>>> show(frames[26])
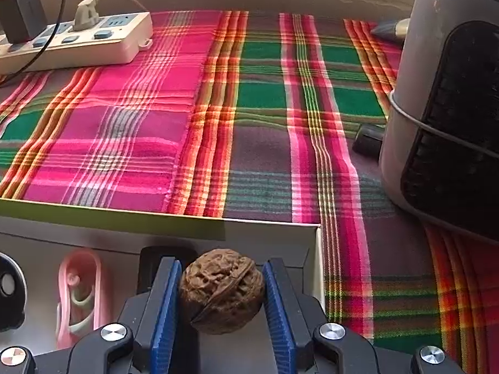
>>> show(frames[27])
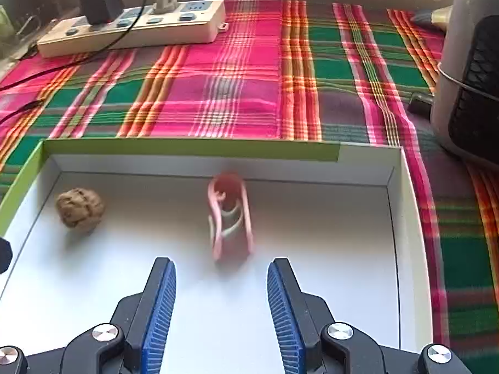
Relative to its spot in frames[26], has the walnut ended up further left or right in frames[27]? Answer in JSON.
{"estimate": "left"}
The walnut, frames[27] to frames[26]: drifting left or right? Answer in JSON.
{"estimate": "right"}
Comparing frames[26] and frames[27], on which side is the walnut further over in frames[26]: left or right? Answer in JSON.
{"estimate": "right"}
